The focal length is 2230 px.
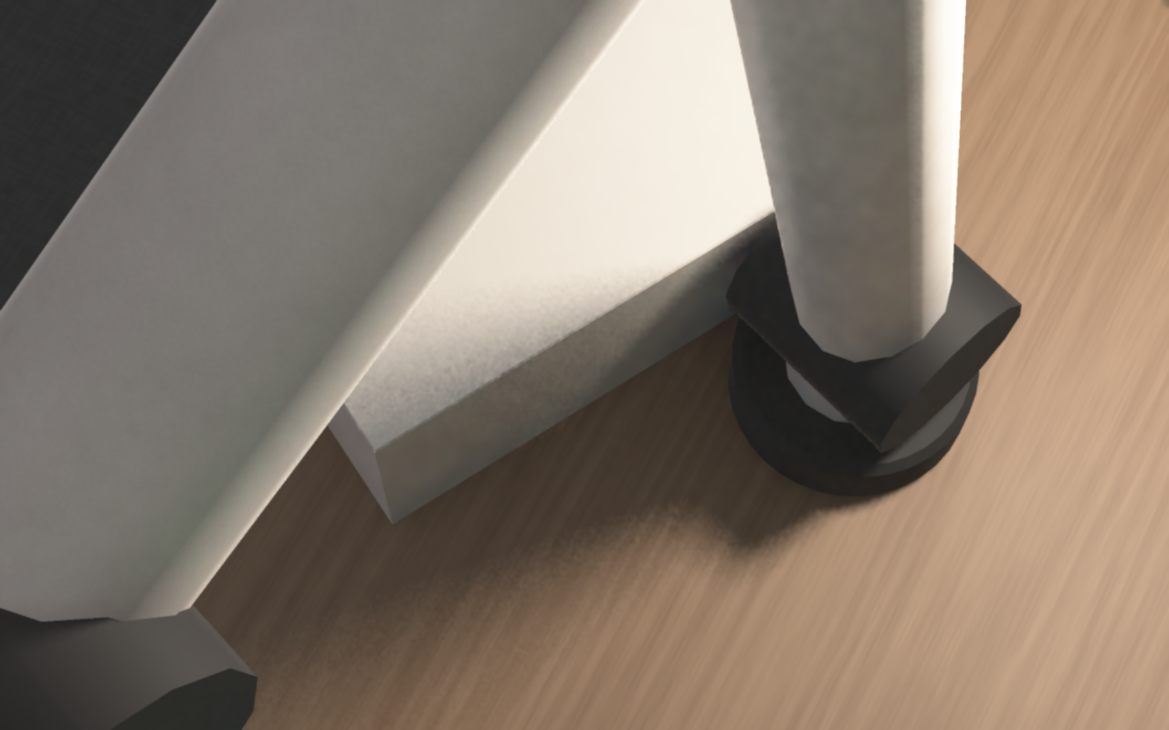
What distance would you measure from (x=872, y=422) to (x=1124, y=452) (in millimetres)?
163

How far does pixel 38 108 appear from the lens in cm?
184.3

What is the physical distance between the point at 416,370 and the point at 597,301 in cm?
8.1

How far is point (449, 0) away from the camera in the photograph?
15.30 inches

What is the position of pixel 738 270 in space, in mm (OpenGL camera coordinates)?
(63, 39, -919)

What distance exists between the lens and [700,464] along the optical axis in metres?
1.006

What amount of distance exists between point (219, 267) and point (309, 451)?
611 mm

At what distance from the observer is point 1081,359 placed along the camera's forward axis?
1025mm

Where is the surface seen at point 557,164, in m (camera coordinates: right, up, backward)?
(-0.012, 0.086, -0.953)

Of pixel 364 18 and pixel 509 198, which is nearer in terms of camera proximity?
pixel 364 18

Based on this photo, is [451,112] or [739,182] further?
[739,182]

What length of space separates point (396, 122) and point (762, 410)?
0.597 m

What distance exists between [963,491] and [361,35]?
0.656 meters

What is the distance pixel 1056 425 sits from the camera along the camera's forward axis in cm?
101.3

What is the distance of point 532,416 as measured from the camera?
0.984 meters

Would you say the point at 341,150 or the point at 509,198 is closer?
the point at 341,150

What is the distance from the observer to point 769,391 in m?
0.981

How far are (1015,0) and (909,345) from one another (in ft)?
0.929

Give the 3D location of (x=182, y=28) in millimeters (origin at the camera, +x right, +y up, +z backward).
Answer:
(-337, 282, -1871)

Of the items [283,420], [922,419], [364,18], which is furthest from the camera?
[922,419]

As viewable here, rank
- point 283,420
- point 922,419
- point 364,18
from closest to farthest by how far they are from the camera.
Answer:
point 364,18 < point 283,420 < point 922,419

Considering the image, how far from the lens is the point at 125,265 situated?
0.407 m

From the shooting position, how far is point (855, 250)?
2.445ft
